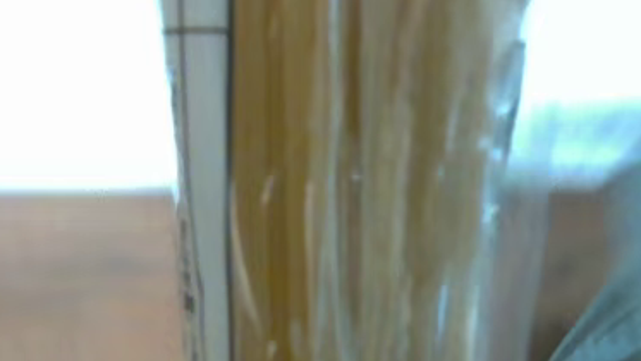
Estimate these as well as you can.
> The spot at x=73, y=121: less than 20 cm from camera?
no
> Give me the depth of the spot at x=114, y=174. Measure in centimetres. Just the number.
54.8
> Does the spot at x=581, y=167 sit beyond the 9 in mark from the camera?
yes
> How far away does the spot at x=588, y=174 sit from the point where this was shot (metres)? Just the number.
0.541
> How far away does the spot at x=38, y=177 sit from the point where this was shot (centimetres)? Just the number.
55.4
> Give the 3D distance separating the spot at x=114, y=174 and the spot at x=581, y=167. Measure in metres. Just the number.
0.453
